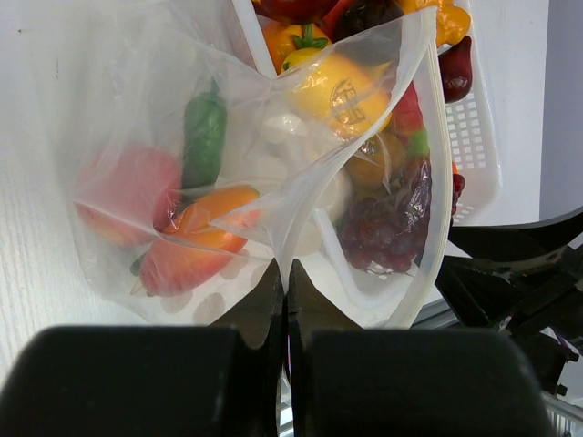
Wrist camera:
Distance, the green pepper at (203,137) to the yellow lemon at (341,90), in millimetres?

approximately 114 mm

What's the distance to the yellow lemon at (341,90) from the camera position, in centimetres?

approximately 26.6 cm

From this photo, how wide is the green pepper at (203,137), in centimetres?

approximately 3.3 cm

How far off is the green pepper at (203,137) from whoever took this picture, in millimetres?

approximately 287 mm

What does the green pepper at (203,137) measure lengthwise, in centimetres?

approximately 8.1 cm

